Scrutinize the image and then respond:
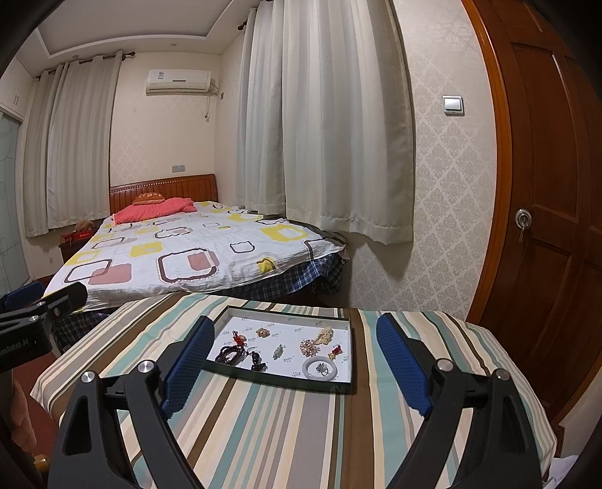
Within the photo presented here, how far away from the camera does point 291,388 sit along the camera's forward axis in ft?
1.27

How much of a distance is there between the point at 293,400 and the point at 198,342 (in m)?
0.35

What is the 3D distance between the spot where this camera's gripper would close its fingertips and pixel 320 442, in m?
0.29

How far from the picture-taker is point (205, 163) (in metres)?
2.68

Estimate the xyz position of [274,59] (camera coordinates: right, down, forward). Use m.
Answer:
(-0.137, -1.368, 1.149)

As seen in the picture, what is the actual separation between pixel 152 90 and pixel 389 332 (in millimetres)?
3213

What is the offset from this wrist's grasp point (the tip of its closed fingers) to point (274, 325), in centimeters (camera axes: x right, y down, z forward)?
(-5.2, 13.9, 45.2)

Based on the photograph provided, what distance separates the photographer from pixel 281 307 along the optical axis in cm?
70.1

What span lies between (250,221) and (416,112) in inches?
48.24

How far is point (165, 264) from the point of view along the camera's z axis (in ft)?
2.83

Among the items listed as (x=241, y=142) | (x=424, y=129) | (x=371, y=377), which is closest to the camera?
(x=371, y=377)

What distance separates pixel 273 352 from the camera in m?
0.48

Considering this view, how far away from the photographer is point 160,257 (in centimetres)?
89.6

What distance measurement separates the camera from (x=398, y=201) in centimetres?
84.8

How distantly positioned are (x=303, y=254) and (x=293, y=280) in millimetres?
128

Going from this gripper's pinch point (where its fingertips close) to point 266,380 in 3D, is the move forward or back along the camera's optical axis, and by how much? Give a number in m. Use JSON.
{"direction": "forward", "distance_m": 0.261}

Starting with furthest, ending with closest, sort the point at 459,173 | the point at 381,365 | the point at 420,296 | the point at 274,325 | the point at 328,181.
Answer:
1. the point at 328,181
2. the point at 420,296
3. the point at 459,173
4. the point at 274,325
5. the point at 381,365

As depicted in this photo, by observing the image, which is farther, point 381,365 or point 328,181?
point 328,181

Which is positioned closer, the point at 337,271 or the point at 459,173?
the point at 459,173

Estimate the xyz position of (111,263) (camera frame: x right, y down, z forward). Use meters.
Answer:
(-0.810, 0.027, 0.791)

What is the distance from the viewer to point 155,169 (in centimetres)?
229.7

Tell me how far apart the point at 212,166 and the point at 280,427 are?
3041 millimetres

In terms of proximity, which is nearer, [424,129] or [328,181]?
[424,129]

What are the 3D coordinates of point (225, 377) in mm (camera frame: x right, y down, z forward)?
(-138, 240, 405)

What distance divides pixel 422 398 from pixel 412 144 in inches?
38.76

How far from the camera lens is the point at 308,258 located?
1109 mm

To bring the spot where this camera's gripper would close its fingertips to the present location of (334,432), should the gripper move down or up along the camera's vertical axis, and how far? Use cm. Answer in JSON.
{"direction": "down", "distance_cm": 24.7}
